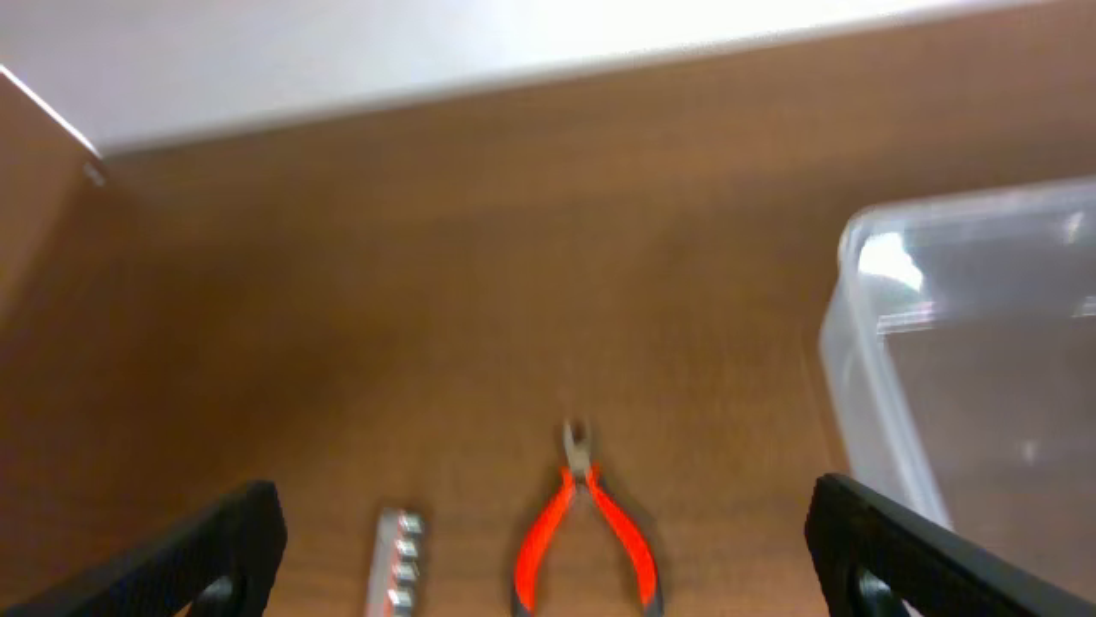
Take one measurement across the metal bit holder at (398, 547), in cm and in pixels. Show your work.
Real span: about 2.5 cm
Edges: (371, 561), (417, 566)
Span in the image = sqrt((417 - 371)^2 + (566 - 561)^2) = 46 px
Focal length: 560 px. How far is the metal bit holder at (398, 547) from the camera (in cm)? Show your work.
Distance = focal length * real span / span in the image = 560 * 2.5 / 46 = 30.4 cm
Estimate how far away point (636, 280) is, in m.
0.38
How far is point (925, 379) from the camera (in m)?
0.31
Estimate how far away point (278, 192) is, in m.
0.49
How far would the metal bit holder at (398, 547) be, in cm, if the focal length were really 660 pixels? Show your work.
Distance = focal length * real span / span in the image = 660 * 2.5 / 46 = 35.9 cm
